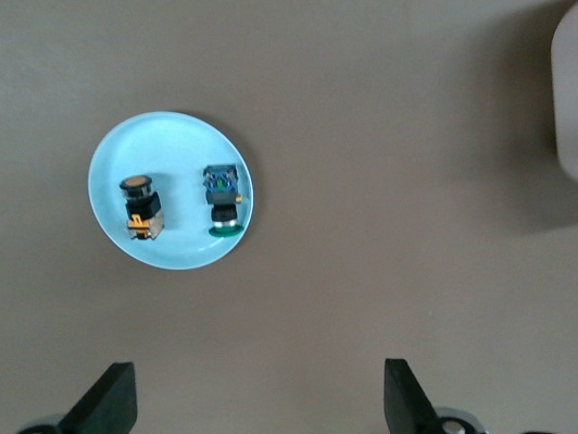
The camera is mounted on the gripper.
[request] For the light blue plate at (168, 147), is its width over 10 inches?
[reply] no
